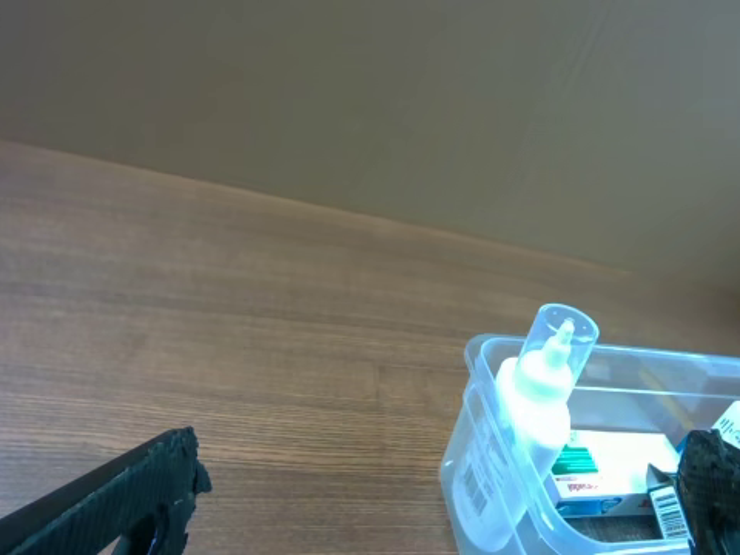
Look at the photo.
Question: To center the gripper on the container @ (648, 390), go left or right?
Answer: right

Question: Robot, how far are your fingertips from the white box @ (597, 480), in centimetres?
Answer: 24.9 centimetres

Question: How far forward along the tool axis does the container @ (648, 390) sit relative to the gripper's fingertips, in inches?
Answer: 8.0 inches

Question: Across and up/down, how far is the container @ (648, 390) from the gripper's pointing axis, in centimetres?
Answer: right 14.2 centimetres and down 14.7 centimetres

